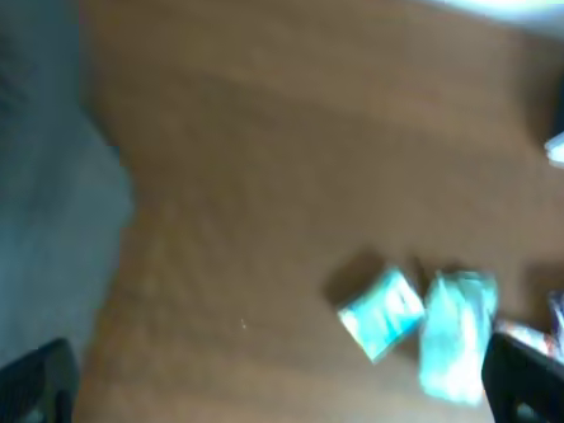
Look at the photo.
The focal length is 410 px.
How far is the spot at (84, 357) located from the spot at (17, 396)?
(a) 0.209 meters
(b) 0.369 meters
-> (b) 0.369 meters
Please tell me the depth of the spot at (122, 408) as seen from the camera.
(a) 0.820 meters
(b) 0.399 meters
-> (b) 0.399 meters
depth from camera for the spot at (17, 396)
(a) 0.075 meters
(b) 0.164 meters
-> (a) 0.075 meters
Distance of the spot at (28, 75) from the lens?
(a) 1.668 meters
(b) 0.383 meters
(c) 0.799 meters
-> (b) 0.383 meters
How far is the spot at (313, 343) from the spot at (413, 137)?
(a) 0.243 meters
(b) 0.370 meters
-> (a) 0.243 meters
I'd like the distance from the camera to the spot at (313, 343).
(a) 0.197 meters
(b) 0.421 meters
(c) 1.922 meters
(d) 0.899 meters
-> (b) 0.421 meters
